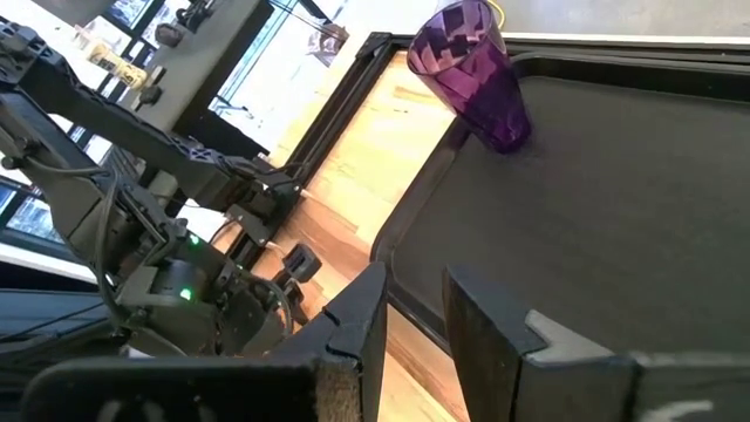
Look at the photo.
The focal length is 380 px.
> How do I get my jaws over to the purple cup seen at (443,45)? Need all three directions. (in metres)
Right 0.053 m, up 0.080 m and forward 0.339 m
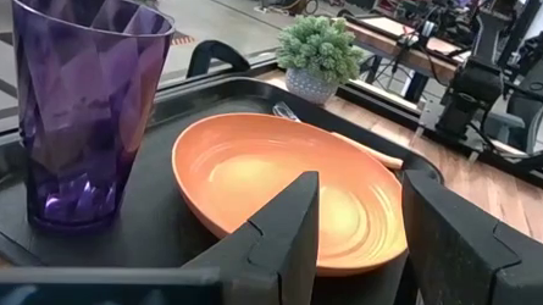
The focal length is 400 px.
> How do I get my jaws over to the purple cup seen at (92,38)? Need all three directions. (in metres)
Left 0.140 m, up 0.025 m and forward 0.120 m
